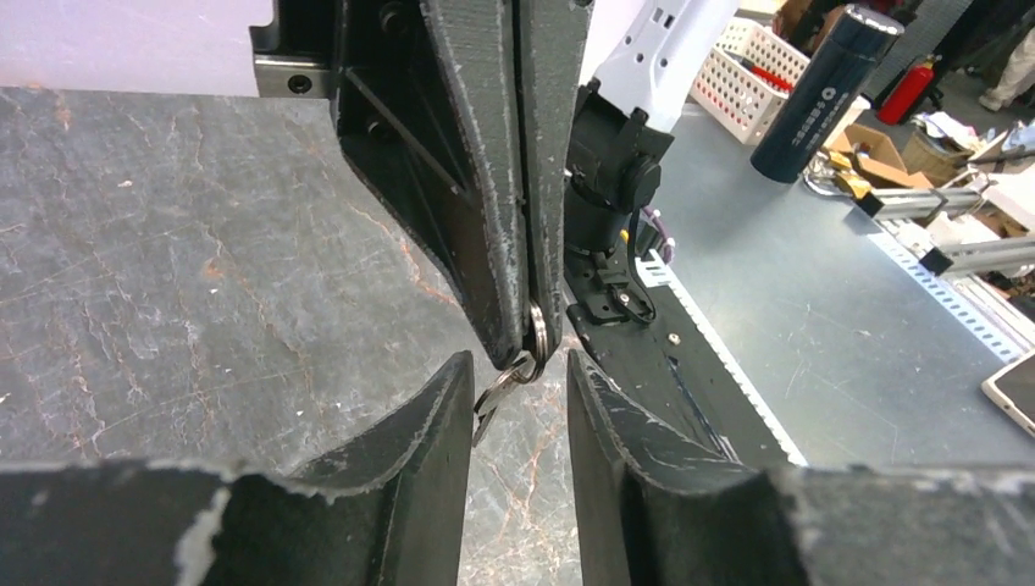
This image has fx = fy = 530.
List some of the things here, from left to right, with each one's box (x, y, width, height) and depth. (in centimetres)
- dark blue thermos bottle: [751, 5, 153, 178], 61.6 cm
- red fire extinguisher: [876, 60, 58, 65], 318.5 cm
- cardboard box: [973, 209, 56, 29], 80.6 cm

